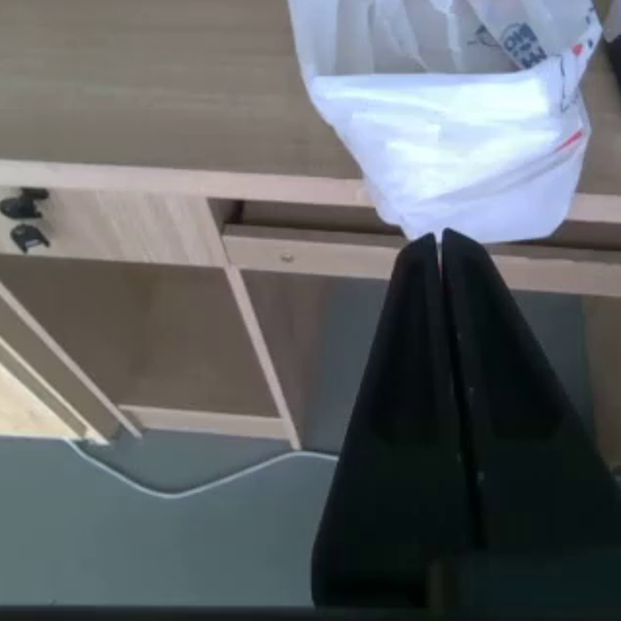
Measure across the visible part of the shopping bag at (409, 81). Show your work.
Real size ≈ 16.4 cm
Edge pixels: (304, 81), (581, 81)
Apparent size = 581 - 304 = 277 px
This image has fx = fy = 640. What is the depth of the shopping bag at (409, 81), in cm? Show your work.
Depth = focal length · real size / apparent size = 640 · 16.4 / 277 = 37.9 cm
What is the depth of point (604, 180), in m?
0.437
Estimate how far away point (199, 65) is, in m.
0.501
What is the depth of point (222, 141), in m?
0.455
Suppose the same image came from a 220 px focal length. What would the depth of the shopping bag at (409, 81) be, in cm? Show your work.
Depth = focal length · real size / apparent size = 220 · 16.4 / 277 = 13.0 cm
